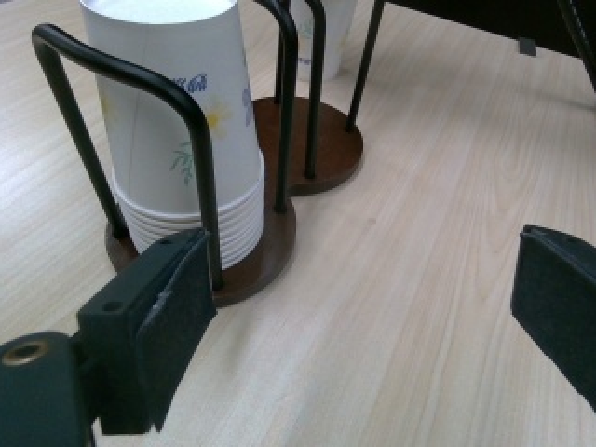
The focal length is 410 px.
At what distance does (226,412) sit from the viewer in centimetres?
18.1

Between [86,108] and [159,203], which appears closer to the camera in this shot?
[159,203]

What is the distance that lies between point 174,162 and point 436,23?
18.22 inches

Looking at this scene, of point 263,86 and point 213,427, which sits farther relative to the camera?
point 263,86

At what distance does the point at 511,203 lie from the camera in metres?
0.284

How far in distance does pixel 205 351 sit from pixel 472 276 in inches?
6.22

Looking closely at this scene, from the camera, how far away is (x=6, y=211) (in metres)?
0.250

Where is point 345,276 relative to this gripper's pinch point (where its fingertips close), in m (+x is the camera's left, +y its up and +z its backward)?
(-0.011, -0.023, -0.121)

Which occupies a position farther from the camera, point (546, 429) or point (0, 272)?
point (0, 272)

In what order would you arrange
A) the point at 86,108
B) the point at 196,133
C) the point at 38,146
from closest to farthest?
the point at 196,133 < the point at 38,146 < the point at 86,108

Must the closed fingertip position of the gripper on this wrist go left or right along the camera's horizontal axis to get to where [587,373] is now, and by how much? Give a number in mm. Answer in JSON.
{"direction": "right", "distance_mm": 35}

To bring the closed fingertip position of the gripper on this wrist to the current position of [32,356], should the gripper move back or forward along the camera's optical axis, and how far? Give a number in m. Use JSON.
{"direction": "back", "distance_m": 0.050}

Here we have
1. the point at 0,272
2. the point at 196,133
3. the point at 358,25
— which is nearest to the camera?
the point at 196,133

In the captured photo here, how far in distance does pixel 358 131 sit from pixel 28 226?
0.227m

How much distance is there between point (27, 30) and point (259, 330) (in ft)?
1.268

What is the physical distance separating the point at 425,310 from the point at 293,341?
0.076 metres

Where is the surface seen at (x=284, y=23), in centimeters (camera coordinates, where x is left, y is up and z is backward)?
(0.6, 8.4, -17.0)

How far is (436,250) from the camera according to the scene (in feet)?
0.823

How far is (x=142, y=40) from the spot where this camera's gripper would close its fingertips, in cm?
9.6

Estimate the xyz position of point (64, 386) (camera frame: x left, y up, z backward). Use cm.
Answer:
(3.1, -2.2, -5.6)

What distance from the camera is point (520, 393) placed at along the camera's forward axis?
0.193 meters

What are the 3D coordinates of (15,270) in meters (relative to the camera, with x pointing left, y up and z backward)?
(0.150, -0.025, -0.223)

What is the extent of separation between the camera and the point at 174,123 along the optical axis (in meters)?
0.152

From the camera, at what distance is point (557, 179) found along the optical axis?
12.04 inches

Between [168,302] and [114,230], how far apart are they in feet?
0.534

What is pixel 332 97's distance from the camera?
36.3 cm

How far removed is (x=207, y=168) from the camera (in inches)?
5.60
